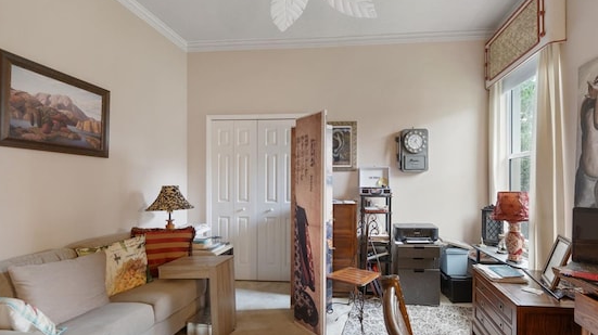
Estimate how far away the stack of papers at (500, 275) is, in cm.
200.0
